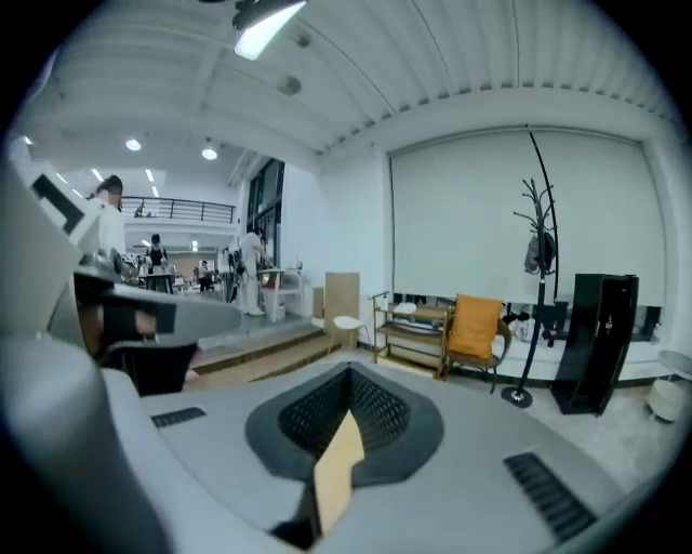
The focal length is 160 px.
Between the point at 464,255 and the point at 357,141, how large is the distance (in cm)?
197.7

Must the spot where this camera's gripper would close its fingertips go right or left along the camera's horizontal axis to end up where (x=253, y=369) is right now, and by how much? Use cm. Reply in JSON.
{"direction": "left", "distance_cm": 92.3}

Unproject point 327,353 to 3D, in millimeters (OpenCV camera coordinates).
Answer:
(-277, 883, 1881)

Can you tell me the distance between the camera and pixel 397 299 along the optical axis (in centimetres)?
200.2

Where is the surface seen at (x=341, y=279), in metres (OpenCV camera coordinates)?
(-0.118, -0.016, 2.212)

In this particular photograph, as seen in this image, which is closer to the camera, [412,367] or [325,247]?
[412,367]

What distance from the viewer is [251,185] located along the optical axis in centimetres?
519.4

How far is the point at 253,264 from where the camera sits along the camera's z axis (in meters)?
2.455

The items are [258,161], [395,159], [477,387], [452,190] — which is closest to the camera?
[477,387]

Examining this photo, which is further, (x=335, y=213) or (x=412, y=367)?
(x=335, y=213)

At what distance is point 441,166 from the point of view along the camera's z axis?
147.5cm

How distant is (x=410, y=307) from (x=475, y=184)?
1.454 meters

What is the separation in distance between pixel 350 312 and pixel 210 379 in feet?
5.617

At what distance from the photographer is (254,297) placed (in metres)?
2.482

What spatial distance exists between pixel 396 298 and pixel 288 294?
170.4 centimetres

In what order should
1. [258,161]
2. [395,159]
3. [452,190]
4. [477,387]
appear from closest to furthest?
1. [477,387]
2. [452,190]
3. [395,159]
4. [258,161]

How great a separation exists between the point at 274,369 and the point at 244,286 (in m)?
1.606

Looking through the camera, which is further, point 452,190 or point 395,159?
point 395,159

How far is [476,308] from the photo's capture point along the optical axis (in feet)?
3.809

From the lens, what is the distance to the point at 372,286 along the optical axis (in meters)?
1.935

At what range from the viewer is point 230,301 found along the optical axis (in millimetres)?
2162

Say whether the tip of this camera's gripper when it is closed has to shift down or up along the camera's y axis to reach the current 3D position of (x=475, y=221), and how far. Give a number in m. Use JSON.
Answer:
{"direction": "up", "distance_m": 0.651}

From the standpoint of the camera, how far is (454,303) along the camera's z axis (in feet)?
5.001

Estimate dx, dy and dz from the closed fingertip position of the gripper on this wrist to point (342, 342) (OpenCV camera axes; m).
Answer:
(-0.096, 0.784, 2.026)

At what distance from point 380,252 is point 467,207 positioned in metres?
1.069

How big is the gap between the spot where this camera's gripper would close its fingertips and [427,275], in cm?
181.3

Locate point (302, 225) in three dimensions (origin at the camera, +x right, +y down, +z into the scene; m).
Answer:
(-0.849, -0.989, 2.761)
